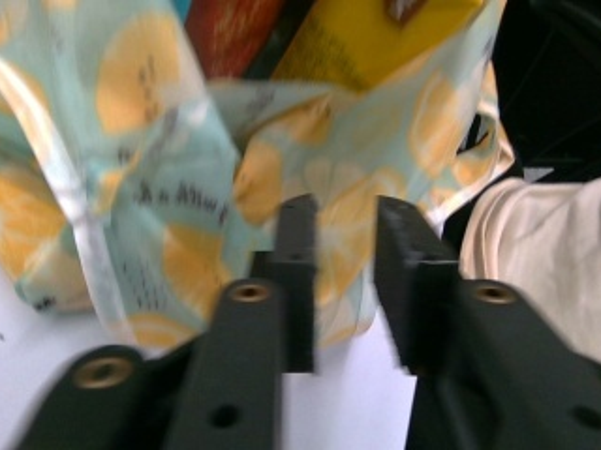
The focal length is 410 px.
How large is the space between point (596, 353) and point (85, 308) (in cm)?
22.1

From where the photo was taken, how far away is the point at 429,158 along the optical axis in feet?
0.43

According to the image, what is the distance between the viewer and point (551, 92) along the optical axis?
42.6cm

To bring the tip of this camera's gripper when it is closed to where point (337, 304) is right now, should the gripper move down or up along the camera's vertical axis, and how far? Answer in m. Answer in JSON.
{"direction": "down", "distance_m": 0.020}

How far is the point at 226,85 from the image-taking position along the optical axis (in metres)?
0.12

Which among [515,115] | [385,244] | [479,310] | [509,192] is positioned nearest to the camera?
[479,310]

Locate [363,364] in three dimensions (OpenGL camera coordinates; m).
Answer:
(0.026, -0.057, -0.167)

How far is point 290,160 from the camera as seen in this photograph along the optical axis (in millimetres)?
139

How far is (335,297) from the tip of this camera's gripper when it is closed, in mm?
28

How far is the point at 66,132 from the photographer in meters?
0.10

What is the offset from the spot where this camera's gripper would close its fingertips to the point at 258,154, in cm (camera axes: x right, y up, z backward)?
(-2.5, 3.0, -2.3)

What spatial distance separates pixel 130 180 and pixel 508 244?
23.8 cm

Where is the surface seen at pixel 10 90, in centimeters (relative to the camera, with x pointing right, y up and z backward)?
(-7.1, 3.3, -9.9)

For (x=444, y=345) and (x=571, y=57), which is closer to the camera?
(x=444, y=345)

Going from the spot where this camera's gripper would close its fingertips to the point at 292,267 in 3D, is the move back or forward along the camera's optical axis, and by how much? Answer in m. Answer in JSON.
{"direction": "back", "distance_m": 0.035}

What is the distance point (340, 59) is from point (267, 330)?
0.350 ft

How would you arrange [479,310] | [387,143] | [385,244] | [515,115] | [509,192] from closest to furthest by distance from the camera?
1. [479,310]
2. [385,244]
3. [387,143]
4. [509,192]
5. [515,115]

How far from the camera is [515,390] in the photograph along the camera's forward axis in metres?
0.05

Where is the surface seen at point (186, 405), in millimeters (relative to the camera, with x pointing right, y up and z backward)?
(-14, -22, -49)

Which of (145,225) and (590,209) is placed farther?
(590,209)

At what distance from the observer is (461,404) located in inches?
2.55

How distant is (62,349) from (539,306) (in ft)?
0.75

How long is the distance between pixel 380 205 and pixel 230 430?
6.8 cm

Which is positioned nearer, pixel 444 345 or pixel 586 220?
pixel 444 345

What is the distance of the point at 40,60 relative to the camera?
3.90 inches

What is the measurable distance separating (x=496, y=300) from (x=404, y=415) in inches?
4.62

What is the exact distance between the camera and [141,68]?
0.324 feet
